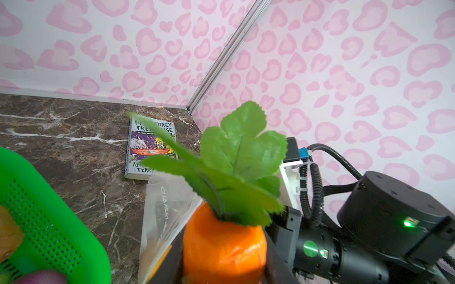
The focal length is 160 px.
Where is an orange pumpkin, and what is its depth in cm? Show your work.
Location: (225, 247)
Opposite edges: (183, 243), (266, 243)
Span in pixels = 266 - 183 = 83 px
Actual span ≈ 3.6 cm
Depth = focal length × actual span / span in pixels = 160 × 3.6 / 83 = 6.9 cm
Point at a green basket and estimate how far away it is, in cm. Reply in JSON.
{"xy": [60, 246], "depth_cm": 20.9}
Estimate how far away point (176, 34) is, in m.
0.489
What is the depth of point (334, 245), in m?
0.174
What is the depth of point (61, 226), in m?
0.202
